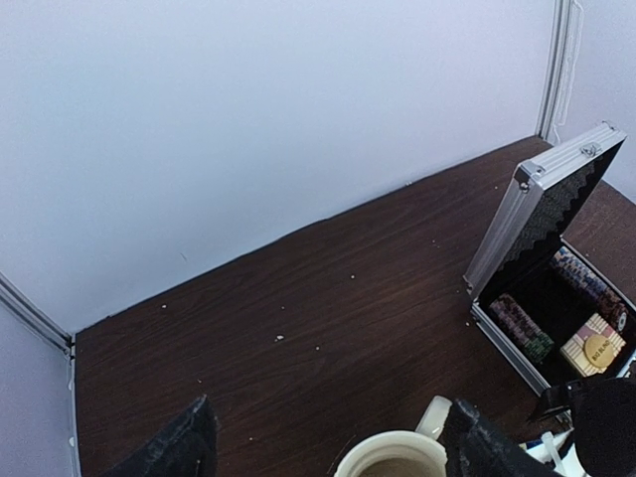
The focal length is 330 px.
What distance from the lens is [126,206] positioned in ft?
1.376

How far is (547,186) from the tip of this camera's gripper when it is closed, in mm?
245

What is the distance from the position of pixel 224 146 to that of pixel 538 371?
510 mm

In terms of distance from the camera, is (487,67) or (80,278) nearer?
(80,278)

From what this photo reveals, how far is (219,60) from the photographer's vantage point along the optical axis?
1.172 feet

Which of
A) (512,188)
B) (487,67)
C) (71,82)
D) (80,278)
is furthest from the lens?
(487,67)

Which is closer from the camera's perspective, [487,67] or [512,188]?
[512,188]

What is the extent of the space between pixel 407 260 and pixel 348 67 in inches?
11.87

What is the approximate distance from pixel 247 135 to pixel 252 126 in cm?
1.5

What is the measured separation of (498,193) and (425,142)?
0.552ft

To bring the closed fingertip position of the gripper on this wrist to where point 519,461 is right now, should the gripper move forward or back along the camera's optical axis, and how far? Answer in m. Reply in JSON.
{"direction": "back", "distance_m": 0.037}

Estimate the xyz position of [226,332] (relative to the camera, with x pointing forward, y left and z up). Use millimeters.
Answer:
(455, 144, -120)

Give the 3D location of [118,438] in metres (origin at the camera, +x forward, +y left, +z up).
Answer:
(0.352, 0.289, -0.264)

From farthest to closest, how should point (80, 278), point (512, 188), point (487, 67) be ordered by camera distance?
1. point (487, 67)
2. point (80, 278)
3. point (512, 188)

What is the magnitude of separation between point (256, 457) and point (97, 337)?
14.09 inches

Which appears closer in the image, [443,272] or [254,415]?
[254,415]

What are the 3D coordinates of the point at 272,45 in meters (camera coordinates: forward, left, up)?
(0.372, 0.069, 0.261)

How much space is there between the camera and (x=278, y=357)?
0.420 meters

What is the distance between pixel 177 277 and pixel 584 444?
574mm

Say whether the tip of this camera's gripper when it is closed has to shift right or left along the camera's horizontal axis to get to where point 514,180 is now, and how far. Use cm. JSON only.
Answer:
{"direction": "right", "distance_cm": 15.8}

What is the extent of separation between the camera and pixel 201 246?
51.7cm

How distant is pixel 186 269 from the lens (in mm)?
533

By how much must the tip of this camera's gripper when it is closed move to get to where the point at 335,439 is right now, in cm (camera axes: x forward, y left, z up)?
(24.4, -0.9, -16.4)

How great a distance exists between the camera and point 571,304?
0.377 meters

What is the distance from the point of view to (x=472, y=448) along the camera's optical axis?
7.2 cm

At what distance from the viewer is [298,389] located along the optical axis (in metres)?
0.385

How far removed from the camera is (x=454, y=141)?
62.0cm
